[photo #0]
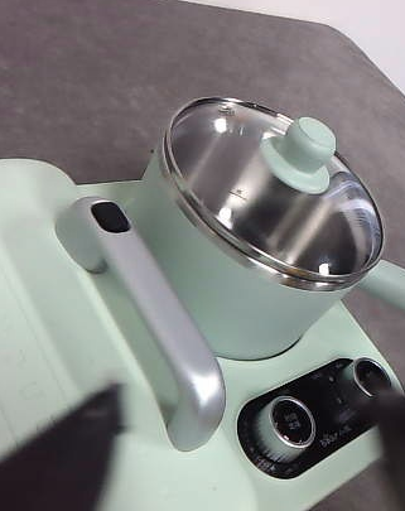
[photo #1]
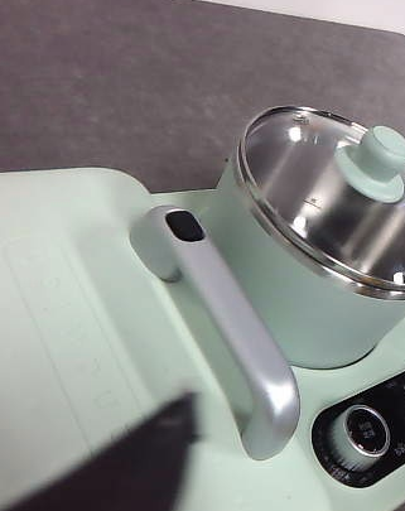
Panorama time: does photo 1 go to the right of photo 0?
no
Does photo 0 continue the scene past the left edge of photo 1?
no
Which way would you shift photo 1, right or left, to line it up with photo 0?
left
